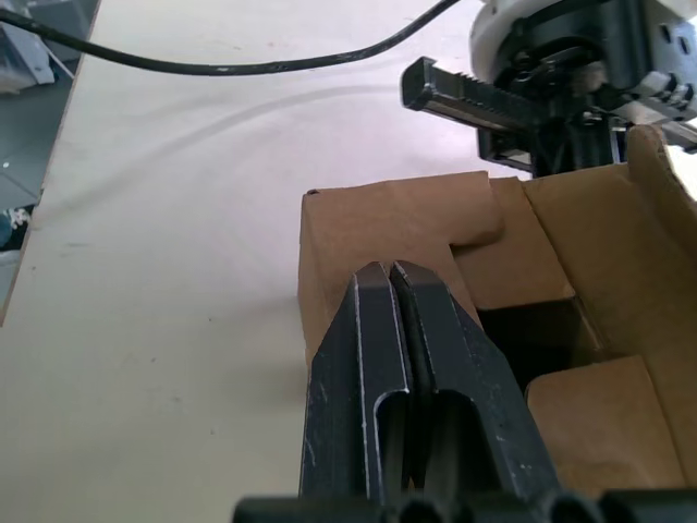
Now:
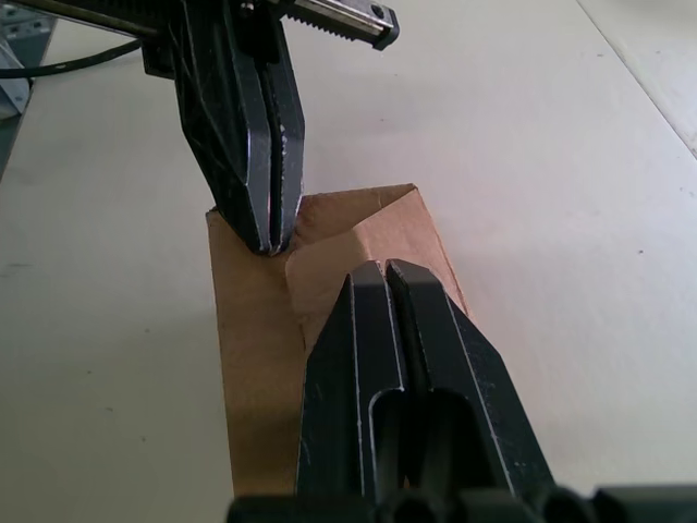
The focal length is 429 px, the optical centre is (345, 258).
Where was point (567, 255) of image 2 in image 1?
hidden
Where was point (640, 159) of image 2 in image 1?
out of view
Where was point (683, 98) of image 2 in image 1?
out of view
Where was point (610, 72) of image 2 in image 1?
hidden
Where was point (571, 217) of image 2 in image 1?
hidden
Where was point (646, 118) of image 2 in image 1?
out of view
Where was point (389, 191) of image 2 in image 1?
[505, 183]
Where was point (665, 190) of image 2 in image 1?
out of view
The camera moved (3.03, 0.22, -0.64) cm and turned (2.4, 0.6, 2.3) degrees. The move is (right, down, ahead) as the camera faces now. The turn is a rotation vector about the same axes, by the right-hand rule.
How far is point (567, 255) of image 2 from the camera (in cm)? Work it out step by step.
Match in image 1: hidden, so can't triangulate
Estimated depth ≈ 19.9 cm
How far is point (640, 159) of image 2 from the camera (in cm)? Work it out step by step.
Match in image 1: out of view, so can't triangulate
Estimated depth ≈ 23.9 cm
